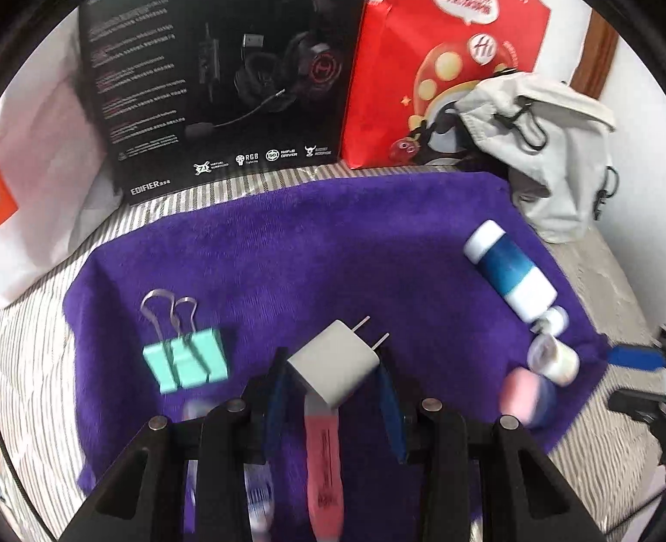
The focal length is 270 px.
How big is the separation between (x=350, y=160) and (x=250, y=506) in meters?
0.27

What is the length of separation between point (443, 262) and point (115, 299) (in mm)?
224

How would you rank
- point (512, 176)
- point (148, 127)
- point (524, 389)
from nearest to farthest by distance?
1. point (524, 389)
2. point (148, 127)
3. point (512, 176)

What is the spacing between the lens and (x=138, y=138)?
0.483 ft

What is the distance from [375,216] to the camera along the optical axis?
0.19 m

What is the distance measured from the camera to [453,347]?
0.15 m

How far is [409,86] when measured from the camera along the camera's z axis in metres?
0.18

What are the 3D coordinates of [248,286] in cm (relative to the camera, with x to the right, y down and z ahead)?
(-5.1, 0.9, 15.5)

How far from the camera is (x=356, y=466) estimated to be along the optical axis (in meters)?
0.10

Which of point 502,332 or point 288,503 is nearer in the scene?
point 288,503

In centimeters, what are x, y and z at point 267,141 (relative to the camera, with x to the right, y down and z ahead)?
(-5.5, -11.1, 20.3)

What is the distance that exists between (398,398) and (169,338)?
0.13 meters

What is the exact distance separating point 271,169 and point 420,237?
0.475ft

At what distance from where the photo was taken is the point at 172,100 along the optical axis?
0.14m

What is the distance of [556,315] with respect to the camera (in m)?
0.14

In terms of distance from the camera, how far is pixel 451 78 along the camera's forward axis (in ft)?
0.55

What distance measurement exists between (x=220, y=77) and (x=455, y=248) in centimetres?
22.1

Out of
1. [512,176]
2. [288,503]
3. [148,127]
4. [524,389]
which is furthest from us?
[512,176]

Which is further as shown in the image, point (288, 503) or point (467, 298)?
point (467, 298)

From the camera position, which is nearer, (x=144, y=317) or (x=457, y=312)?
(x=144, y=317)

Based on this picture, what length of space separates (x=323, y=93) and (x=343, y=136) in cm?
5.4

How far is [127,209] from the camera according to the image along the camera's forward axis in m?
0.19

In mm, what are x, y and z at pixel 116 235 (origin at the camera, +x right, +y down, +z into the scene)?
(-186, -34, 171)
